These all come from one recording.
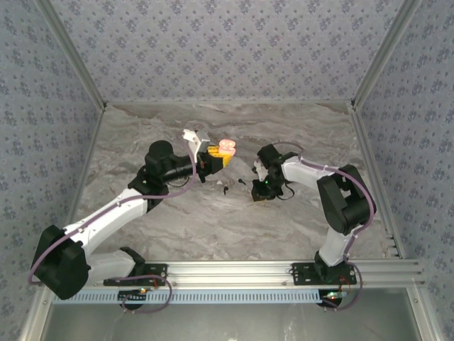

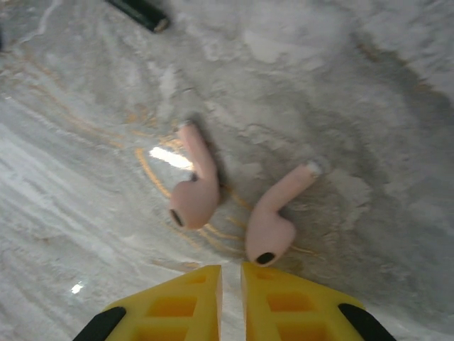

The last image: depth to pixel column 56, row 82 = 0.097 metres
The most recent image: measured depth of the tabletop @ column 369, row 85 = 0.064 metres
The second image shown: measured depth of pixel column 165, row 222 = 0.105 metres
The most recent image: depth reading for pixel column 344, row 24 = 0.061 metres
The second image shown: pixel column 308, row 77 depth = 0.068 metres
